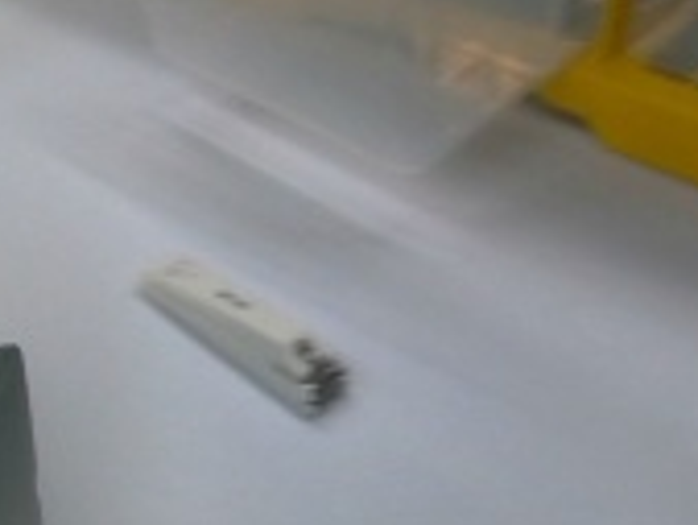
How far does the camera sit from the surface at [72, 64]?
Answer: Maybe 352 mm.
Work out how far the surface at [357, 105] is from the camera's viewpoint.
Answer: Estimated at 245 mm.
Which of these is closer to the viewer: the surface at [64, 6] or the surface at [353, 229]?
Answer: The surface at [353, 229] is closer.
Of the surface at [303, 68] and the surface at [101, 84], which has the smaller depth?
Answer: The surface at [303, 68] is the nearer one.
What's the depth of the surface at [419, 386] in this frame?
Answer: Maybe 223 mm.
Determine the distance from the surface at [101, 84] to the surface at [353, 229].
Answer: Straight line: 129 mm.
